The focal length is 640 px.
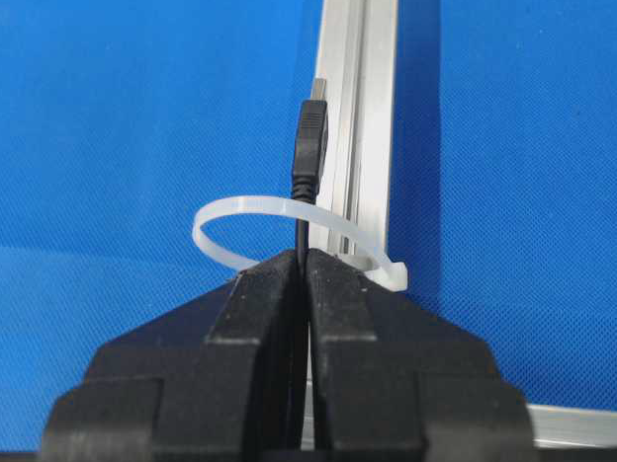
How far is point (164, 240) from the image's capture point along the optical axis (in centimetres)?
23.5

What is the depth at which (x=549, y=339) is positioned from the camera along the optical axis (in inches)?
8.60

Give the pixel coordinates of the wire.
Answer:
(303, 244)

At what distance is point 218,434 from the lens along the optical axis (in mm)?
64

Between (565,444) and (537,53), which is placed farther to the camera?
(537,53)

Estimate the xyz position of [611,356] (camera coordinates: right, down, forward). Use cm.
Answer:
(10.2, 4.2, 21.5)

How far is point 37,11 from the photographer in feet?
0.946

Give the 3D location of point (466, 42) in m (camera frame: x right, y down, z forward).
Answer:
(0.068, -0.082, 0.280)

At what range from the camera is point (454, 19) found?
28.6 centimetres

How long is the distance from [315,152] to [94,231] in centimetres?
11.0

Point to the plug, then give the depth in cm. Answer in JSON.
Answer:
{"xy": [310, 153], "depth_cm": 16.6}

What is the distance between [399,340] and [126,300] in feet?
0.524

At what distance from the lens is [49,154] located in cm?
25.2

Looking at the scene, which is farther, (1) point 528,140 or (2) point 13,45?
(2) point 13,45

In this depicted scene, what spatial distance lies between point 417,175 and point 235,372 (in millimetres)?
187

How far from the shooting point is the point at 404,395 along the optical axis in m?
0.071

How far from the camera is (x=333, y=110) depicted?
23.0 centimetres

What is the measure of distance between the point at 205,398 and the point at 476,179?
198 mm

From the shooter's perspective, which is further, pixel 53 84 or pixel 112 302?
pixel 53 84
